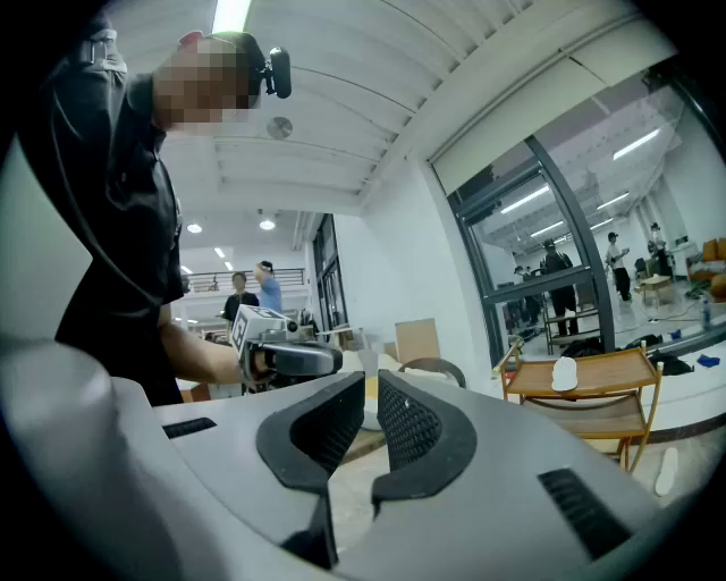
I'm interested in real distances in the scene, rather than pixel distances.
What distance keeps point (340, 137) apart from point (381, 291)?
1879mm

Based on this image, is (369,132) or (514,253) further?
(369,132)

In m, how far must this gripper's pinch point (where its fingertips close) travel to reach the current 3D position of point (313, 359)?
0.086

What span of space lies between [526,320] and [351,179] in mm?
2670

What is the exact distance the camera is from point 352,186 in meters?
2.278

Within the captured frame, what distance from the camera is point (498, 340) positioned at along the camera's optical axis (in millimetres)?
1323

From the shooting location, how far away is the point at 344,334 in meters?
3.131

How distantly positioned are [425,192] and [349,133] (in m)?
1.044

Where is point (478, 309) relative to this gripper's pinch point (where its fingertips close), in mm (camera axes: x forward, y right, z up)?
(1194, 926, -124)

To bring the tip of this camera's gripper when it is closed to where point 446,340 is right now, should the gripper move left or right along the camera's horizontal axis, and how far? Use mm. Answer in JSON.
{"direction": "right", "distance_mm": 683}

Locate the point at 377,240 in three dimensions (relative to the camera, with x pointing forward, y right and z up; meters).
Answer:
(2.244, 0.107, 0.649)

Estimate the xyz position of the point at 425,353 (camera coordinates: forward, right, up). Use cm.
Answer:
(160.6, 56.7, -65.2)

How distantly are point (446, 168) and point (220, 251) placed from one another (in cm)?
608.7

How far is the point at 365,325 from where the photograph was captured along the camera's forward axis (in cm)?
267.6

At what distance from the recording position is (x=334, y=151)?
1.630 metres

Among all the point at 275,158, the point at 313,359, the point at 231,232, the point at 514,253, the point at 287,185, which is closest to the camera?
the point at 313,359

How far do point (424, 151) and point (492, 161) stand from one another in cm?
72.8

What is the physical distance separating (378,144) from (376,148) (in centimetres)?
5.3

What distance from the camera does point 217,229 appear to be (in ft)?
12.573

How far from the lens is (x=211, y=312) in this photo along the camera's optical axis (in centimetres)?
400.0

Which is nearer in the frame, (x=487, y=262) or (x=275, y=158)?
(x=487, y=262)

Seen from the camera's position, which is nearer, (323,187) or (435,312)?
(435,312)

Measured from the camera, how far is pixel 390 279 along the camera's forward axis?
205.9cm

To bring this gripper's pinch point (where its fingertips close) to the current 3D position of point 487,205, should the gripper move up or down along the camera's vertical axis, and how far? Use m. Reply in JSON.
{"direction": "up", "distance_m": 0.771}

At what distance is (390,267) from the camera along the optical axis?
2.042 m

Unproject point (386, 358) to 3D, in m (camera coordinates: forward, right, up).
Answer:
(1.903, 0.198, -0.811)

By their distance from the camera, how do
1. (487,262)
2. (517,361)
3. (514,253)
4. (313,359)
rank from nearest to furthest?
(313,359)
(517,361)
(514,253)
(487,262)
